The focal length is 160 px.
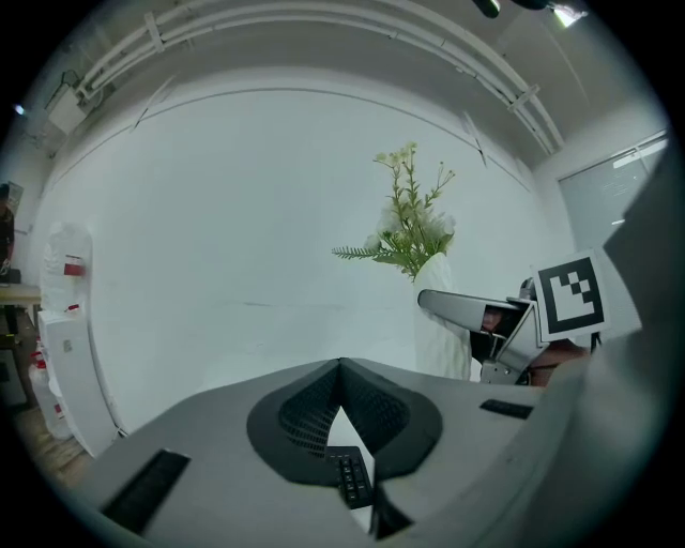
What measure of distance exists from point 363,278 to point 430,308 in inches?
16.50

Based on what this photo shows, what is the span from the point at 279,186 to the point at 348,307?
1.733 ft

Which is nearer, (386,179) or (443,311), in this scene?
(443,311)

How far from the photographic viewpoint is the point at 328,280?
1.838 ft

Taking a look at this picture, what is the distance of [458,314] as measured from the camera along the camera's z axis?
14.0 centimetres

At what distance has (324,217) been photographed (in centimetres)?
58.1

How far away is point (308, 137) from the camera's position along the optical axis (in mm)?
602

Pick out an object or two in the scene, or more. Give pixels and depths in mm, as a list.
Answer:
- vase [439,322]: 177 mm

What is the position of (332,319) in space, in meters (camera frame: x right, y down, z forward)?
(-0.038, 0.159, 0.548)

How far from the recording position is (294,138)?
589 millimetres

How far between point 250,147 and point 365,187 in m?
0.546

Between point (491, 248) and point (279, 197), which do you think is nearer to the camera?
point (279, 197)

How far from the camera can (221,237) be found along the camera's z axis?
49.9cm

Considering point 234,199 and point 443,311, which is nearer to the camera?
point 443,311

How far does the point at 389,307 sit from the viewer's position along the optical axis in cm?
59.3

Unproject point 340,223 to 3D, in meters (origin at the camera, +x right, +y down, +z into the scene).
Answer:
(-0.009, -0.191, 0.591)

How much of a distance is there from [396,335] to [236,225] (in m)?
0.732

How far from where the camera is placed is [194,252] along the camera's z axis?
473 mm
